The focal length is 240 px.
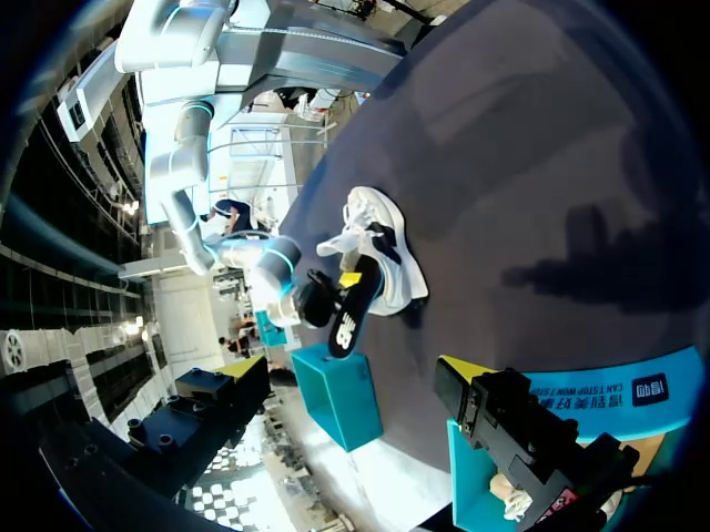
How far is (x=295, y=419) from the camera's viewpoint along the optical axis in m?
5.351

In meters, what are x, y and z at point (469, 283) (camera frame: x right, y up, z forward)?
(0.188, -0.019, 0.346)

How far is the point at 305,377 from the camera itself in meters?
0.881

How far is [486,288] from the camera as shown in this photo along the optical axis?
32.0 cm

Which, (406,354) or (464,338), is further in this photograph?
(406,354)

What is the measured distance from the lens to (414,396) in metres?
0.491

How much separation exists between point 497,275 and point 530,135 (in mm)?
213

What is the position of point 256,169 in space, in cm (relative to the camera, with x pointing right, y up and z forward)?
(-175.9, 186.3, 373.3)

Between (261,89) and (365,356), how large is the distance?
0.973 metres

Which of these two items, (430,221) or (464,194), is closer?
(464,194)

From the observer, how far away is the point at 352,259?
46.3 cm

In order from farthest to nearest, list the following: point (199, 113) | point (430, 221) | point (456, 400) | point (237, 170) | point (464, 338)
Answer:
point (237, 170)
point (199, 113)
point (430, 221)
point (464, 338)
point (456, 400)

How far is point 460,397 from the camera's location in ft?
0.279

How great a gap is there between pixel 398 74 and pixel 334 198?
0.407 metres

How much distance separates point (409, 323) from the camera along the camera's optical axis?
0.481 meters

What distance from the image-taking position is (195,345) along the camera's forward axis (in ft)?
17.502

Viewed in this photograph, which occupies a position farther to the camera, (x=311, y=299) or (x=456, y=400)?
(x=311, y=299)

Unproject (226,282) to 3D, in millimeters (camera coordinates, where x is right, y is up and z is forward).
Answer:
(-3218, -277, 5362)

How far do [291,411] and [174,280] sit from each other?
4895 mm

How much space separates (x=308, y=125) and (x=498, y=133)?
286.5cm

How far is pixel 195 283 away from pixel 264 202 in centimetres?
348.2

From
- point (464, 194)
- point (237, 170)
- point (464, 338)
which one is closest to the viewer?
point (464, 194)

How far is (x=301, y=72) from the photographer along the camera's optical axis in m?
0.594
